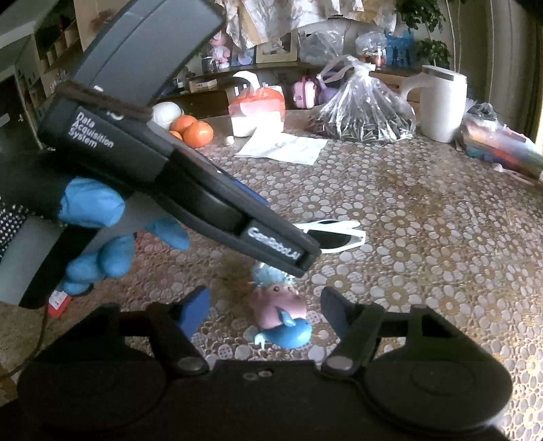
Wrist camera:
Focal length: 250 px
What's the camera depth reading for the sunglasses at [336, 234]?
Maybe 22.2 cm.
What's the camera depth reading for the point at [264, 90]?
Maybe 41.5 cm.
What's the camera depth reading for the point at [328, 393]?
Maybe 4.6 cm.
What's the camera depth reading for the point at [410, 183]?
Maybe 28.1 cm.
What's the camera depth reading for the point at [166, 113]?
Maybe 46.0 cm.
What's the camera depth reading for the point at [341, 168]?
Maybe 32.0 cm.
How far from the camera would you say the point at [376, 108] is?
Maybe 35.6 cm.
